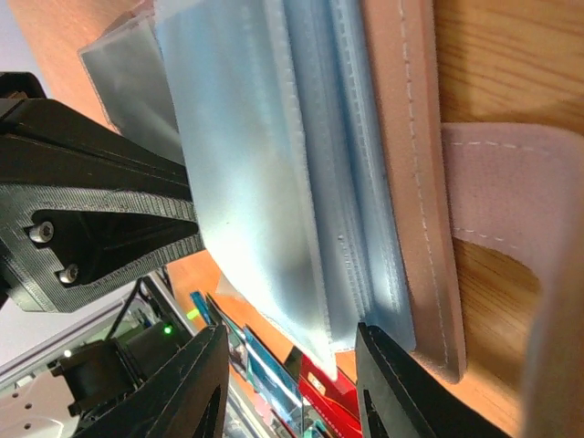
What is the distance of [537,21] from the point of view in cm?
4.3

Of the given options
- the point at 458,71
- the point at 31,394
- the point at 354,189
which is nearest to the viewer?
the point at 458,71

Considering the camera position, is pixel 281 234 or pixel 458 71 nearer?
pixel 458 71

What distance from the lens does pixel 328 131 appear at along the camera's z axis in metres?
0.07

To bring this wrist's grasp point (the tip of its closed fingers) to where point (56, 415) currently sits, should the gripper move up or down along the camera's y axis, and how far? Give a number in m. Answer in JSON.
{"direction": "down", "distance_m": 0.168}

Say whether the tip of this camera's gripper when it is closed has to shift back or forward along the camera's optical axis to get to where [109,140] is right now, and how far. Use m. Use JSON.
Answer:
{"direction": "forward", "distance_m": 0.024}

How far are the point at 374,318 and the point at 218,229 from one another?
0.05m

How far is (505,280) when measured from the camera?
2.52 inches

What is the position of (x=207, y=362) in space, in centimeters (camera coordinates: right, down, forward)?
(-1.7, 3.1, 7.6)

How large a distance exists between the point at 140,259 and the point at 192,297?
20.1 cm

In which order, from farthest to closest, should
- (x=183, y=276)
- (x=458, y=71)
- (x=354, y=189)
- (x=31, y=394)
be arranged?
1. (x=31, y=394)
2. (x=183, y=276)
3. (x=354, y=189)
4. (x=458, y=71)

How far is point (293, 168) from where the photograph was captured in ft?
0.25

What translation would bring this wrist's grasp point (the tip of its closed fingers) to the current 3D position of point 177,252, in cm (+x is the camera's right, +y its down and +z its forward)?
(-4.1, -2.1, 3.6)

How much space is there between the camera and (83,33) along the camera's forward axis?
20.1cm

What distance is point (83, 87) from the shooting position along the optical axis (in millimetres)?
271

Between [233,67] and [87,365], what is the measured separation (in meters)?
0.44

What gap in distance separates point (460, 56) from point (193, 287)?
0.922 ft

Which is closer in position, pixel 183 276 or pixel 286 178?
pixel 286 178

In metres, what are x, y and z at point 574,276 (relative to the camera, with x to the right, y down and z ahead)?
(0.044, 0.009, 0.054)

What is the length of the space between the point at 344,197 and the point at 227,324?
207mm

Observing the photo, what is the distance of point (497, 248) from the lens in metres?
0.06

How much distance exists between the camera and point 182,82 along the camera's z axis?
0.09m

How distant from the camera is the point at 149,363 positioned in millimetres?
433

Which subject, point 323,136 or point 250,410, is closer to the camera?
point 323,136

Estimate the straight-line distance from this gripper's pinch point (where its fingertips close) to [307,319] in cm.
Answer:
0.8

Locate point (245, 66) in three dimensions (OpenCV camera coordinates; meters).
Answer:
(-0.009, -0.030, 0.072)

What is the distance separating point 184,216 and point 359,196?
0.07 metres
